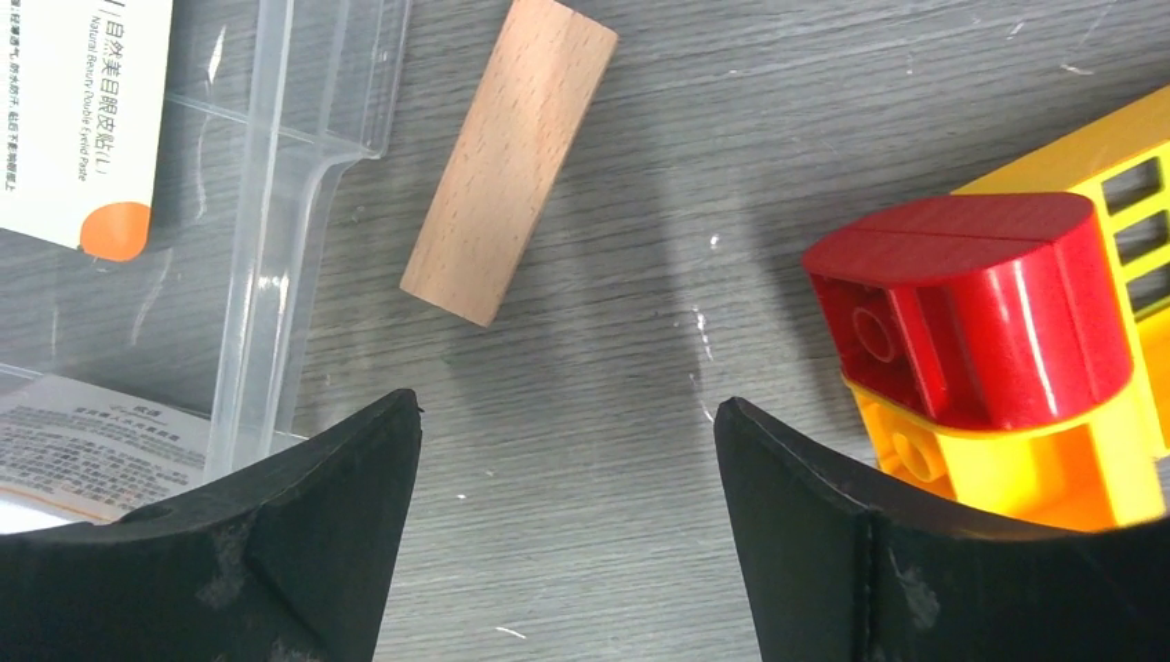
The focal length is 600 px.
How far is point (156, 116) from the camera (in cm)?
13.7
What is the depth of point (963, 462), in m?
0.119
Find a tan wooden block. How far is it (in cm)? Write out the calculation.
Position in the image: (511, 159)
Opposite edges: (458, 136), (555, 180)
Span in pixels = sqrt((555 - 458)^2 + (180 - 136)^2) = 107 px
True span ≈ 2.4 cm
Distance = focal length * true span / span in pixels = 600 * 2.4 / 107 = 13.5 cm
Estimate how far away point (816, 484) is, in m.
0.089
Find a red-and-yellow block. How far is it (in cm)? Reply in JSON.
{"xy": [1007, 359], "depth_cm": 10.1}
